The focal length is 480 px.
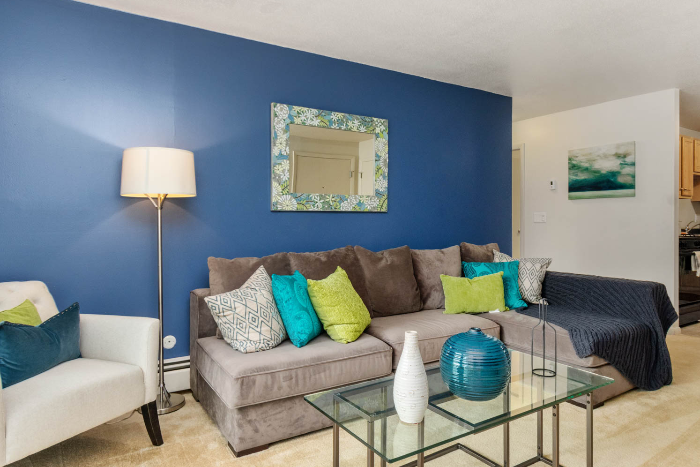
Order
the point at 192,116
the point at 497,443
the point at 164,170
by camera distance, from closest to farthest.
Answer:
the point at 497,443, the point at 164,170, the point at 192,116

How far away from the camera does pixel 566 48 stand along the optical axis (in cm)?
340

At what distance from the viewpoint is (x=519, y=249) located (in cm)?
591

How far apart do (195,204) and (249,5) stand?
1.22m

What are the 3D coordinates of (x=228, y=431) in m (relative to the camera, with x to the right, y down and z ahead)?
(-0.57, 0.93, 2.25)

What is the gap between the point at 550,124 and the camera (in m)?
5.47

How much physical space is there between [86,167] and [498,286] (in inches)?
106

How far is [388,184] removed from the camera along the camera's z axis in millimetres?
3888

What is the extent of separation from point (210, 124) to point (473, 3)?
69.2 inches

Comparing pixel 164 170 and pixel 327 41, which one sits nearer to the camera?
pixel 164 170

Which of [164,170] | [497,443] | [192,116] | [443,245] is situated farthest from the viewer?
[443,245]

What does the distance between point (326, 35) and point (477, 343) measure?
7.78 feet

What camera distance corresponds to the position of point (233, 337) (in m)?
2.45

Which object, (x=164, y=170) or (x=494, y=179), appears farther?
(x=494, y=179)

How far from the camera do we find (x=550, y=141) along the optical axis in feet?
18.0

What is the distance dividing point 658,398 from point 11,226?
3.79m

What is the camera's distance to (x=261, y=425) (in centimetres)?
223

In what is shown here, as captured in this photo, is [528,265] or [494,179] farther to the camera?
[494,179]

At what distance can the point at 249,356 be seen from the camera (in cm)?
235

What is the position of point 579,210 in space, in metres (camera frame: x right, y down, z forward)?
(2.52, -0.25, 5.21)

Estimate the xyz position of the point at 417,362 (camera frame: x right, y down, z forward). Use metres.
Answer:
(0.23, 0.43, 1.60)

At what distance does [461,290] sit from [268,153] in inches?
64.1

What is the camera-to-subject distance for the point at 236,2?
9.11 feet
